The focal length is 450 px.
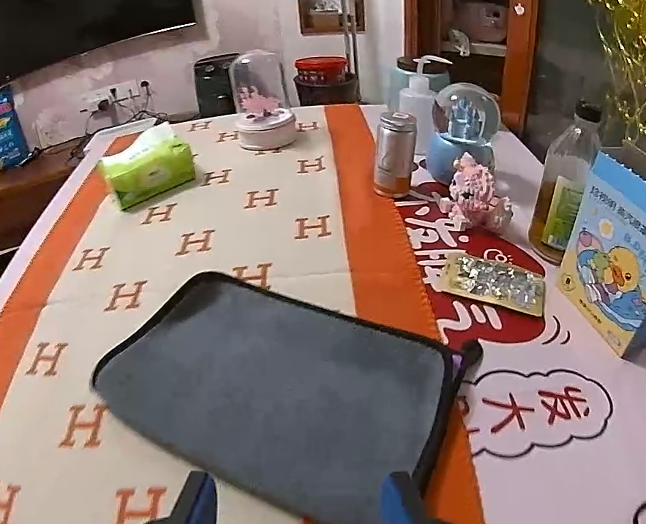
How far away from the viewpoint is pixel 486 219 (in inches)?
21.26

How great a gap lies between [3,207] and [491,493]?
7.834 ft

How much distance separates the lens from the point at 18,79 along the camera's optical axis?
182.1 cm

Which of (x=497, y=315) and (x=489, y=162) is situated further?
(x=489, y=162)

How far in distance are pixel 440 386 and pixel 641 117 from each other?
0.483 metres

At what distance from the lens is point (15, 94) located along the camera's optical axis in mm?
1874

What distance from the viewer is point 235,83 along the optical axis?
717 millimetres

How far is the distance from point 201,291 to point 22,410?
0.749 feet

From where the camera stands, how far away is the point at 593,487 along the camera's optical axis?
282mm

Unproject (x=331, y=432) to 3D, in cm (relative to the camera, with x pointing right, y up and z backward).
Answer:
(0.7, -12.8, -32.1)

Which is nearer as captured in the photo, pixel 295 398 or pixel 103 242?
pixel 295 398

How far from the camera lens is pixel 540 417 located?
33.9 centimetres

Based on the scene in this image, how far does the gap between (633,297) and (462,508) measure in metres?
0.264

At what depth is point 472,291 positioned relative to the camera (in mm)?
455

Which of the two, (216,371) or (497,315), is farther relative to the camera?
(497,315)

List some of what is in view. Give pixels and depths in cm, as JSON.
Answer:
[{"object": "snow globe", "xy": [465, 131], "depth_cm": 59.5}, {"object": "duck box", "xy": [630, 266], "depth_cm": 35.8}, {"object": "can", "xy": [393, 154], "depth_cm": 57.8}, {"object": "blister pack", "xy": [494, 284], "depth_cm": 46.3}]

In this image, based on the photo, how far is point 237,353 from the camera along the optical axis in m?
0.389

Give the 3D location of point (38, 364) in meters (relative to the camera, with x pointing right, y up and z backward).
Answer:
(-0.310, -0.096, -0.407)
